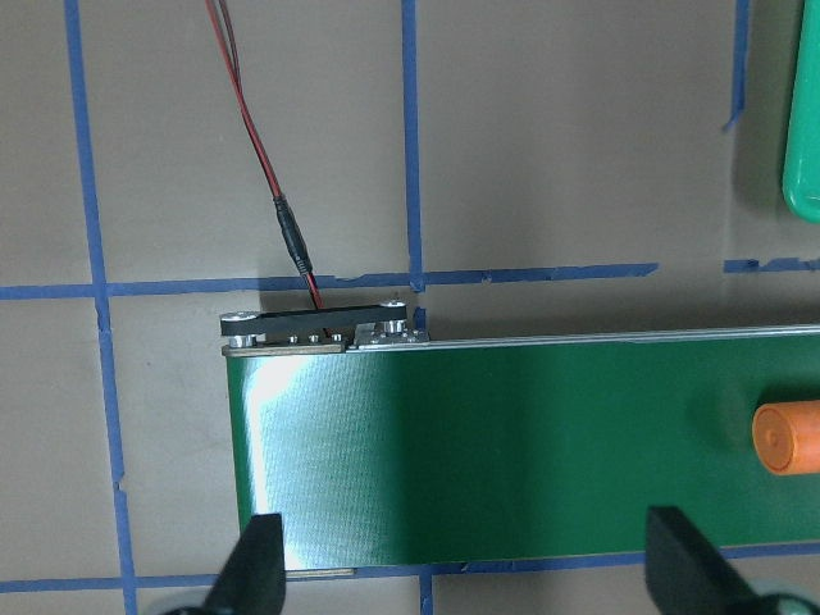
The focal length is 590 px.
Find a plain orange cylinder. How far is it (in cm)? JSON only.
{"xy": [784, 428], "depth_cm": 38.1}
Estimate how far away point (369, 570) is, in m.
0.487
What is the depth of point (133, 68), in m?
0.428
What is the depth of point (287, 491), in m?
0.400
